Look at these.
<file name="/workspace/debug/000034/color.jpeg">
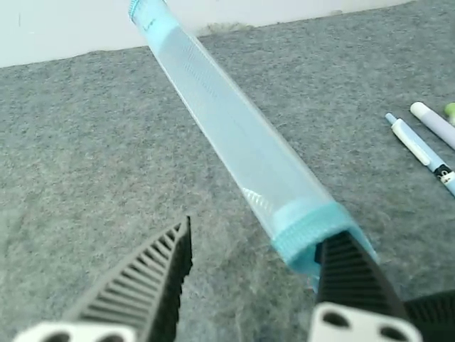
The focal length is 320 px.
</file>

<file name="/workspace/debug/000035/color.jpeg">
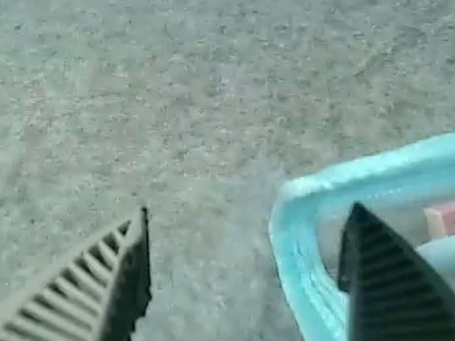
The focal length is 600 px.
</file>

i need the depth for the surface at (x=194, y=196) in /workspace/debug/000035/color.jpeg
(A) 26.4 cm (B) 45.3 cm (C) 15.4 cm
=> A
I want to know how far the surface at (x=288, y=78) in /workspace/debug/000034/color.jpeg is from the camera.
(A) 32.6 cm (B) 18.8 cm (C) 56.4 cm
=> A
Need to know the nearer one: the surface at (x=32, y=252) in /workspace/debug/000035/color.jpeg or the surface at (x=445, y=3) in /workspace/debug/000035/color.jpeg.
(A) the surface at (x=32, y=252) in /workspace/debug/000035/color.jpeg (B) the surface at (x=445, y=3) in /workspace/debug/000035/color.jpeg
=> A
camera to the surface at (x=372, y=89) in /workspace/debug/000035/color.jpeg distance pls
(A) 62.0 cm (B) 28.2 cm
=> B
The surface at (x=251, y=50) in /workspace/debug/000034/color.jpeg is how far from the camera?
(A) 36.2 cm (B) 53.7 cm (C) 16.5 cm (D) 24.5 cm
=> A
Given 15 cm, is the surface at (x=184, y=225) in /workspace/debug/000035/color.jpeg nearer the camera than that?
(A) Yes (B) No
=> B
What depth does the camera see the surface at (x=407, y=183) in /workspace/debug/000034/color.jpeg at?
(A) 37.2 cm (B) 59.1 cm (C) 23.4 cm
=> C
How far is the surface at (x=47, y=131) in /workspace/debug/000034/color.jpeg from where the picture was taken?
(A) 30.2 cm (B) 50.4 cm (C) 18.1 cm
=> A
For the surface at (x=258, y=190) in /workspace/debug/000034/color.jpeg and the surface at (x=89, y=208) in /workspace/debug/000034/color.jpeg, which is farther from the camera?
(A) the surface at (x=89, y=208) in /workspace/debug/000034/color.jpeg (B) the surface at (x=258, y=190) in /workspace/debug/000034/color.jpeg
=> A
